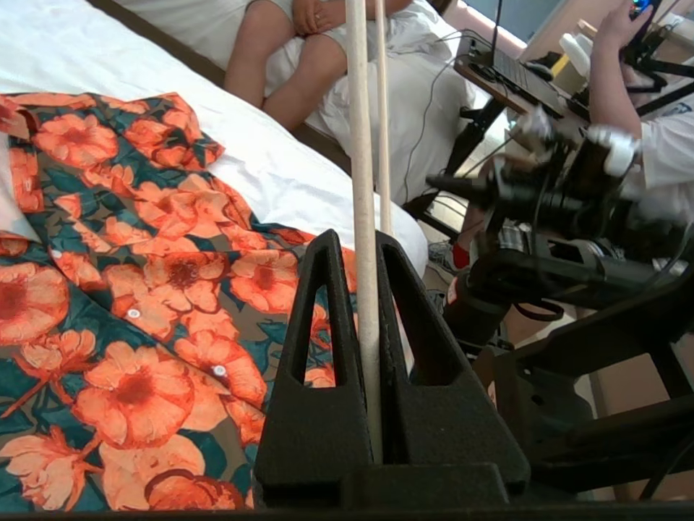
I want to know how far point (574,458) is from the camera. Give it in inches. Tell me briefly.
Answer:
Along the camera's viewing axis, point (574,458) is 11.0 inches out.
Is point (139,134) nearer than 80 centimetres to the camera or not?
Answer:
yep
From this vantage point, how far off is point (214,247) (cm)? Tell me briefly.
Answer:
Measured from the camera, point (214,247) is 57.4 centimetres away.
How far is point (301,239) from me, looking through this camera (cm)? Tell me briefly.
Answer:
The depth of point (301,239) is 64.8 centimetres.
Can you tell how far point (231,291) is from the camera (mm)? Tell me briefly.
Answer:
The distance between the lens and point (231,291) is 542 millimetres.
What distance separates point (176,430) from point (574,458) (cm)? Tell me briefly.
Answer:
Point (176,430) and point (574,458) are 31.4 centimetres apart.
